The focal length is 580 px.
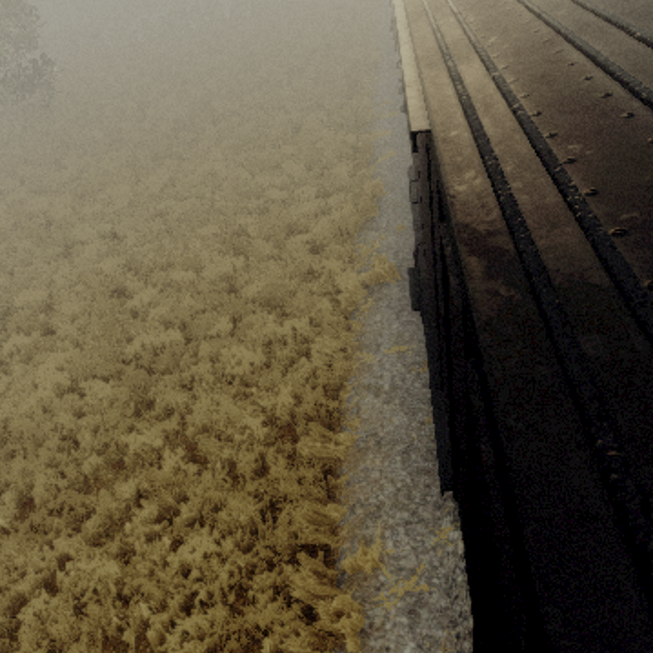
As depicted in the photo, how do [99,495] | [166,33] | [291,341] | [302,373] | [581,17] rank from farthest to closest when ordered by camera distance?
1. [166,33]
2. [291,341]
3. [302,373]
4. [99,495]
5. [581,17]

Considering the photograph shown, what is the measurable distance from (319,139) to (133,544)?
45.3ft

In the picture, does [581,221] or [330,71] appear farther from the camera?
[330,71]

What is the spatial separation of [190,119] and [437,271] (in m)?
19.5

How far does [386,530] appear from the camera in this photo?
7212 mm

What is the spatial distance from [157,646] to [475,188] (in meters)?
6.35

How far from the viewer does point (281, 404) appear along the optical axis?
8999 millimetres

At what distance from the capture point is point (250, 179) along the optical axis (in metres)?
16.9

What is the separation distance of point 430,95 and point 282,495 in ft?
17.8

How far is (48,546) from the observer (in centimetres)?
770

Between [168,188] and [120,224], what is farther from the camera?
[168,188]

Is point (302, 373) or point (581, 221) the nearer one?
point (581, 221)

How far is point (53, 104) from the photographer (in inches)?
1106

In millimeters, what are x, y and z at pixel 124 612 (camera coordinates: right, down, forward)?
(-2409, 3307, 7063)

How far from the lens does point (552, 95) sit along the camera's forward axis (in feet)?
11.1

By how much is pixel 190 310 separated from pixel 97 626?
614 cm

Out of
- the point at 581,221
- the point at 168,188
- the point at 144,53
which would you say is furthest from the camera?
the point at 144,53

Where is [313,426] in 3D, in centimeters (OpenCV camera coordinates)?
(-23, 136, 852)

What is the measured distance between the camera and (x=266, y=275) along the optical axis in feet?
39.8
